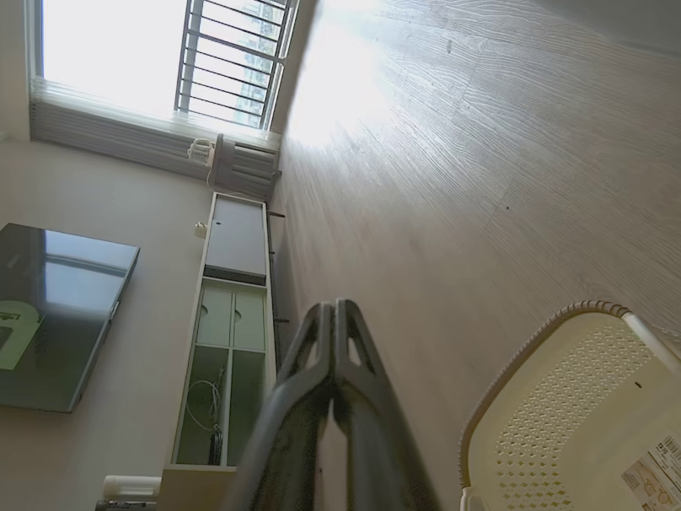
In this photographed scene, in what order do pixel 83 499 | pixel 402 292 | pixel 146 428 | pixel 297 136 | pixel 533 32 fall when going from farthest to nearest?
pixel 297 136 > pixel 146 428 > pixel 83 499 > pixel 402 292 > pixel 533 32

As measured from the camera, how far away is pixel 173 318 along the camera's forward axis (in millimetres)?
2212

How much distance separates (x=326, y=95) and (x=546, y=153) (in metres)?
1.810

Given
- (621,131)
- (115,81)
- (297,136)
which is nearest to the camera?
(621,131)

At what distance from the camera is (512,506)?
0.492 metres

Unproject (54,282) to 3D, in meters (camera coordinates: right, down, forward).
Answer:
(-1.479, 0.138, 2.094)

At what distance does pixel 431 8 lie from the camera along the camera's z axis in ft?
3.837

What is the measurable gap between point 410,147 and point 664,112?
0.715m

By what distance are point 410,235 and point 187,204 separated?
2580 millimetres

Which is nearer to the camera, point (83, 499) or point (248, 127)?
point (83, 499)

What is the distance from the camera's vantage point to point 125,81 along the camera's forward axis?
344.1cm

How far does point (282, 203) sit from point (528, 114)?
245.4 centimetres

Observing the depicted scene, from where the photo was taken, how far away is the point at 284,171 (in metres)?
3.229

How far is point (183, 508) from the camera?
126.5 centimetres

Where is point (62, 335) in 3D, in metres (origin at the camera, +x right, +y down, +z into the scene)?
(-1.259, 0.362, 1.844)

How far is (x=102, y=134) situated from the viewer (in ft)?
11.255

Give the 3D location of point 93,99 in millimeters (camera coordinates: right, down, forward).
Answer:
(-2079, -1319, 3382)

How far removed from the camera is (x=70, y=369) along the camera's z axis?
171.0 centimetres

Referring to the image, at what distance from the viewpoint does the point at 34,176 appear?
117.65 inches

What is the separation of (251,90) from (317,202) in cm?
207.2

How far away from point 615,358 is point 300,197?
7.257 feet

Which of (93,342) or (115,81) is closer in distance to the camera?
(93,342)

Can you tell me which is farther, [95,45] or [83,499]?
[95,45]
